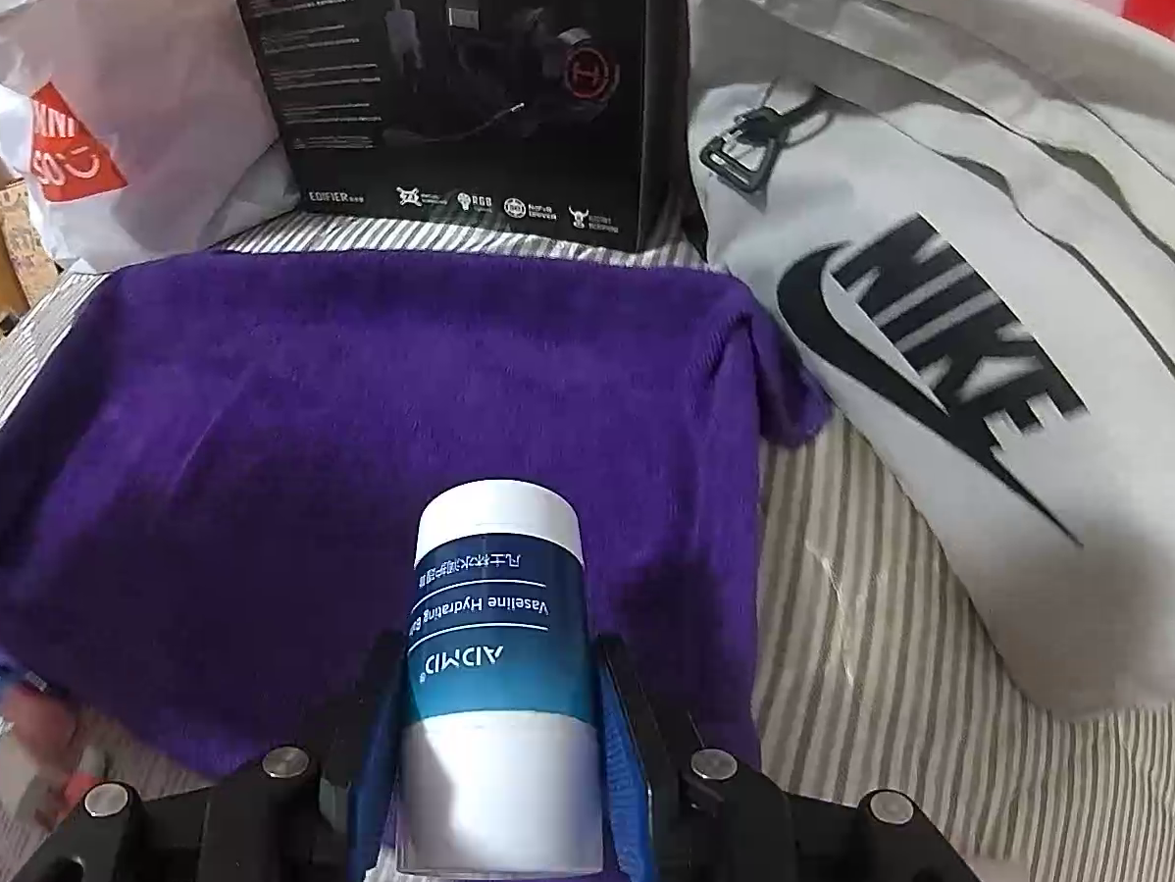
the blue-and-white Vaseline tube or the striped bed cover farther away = striped bed cover
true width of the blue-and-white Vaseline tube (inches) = 1.3
